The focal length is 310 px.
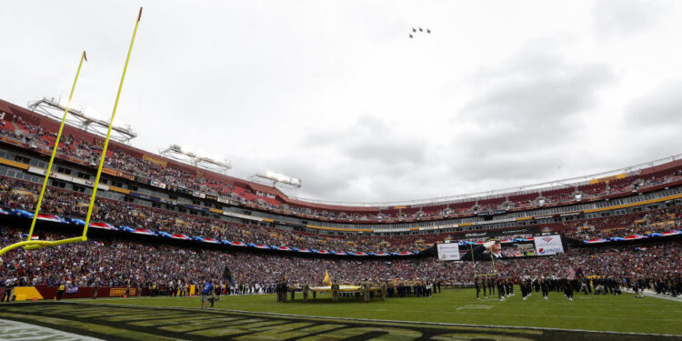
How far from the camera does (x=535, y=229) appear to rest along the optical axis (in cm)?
5769

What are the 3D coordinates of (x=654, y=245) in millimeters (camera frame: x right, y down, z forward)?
(49630, 11957, 49219)

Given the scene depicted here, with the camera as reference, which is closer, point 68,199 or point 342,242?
point 68,199

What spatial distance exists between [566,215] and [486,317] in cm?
6445

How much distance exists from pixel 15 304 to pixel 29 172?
27070 mm

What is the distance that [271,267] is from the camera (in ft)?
174

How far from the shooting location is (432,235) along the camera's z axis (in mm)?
74125

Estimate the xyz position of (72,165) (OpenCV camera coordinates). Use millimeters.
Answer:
(-36705, -745, 42438)

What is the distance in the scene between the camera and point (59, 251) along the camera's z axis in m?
31.6

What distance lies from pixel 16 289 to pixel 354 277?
153 feet

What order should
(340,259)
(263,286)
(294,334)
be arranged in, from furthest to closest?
1. (340,259)
2. (263,286)
3. (294,334)

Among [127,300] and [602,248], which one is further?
[602,248]

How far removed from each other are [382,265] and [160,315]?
5891 centimetres

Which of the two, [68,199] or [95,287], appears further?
[68,199]

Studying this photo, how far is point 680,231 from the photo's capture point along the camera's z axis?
45.7 meters

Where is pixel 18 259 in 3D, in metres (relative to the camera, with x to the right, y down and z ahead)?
(-29.04, 8.03, 27.98)

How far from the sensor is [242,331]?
1016 cm

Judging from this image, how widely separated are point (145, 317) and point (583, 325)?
1690cm

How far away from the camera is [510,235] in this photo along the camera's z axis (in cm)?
6088

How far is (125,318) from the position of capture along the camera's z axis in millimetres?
13031

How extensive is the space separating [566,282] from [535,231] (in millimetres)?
42256

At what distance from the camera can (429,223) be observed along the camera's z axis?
7688cm

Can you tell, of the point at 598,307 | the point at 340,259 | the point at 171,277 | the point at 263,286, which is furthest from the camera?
the point at 340,259
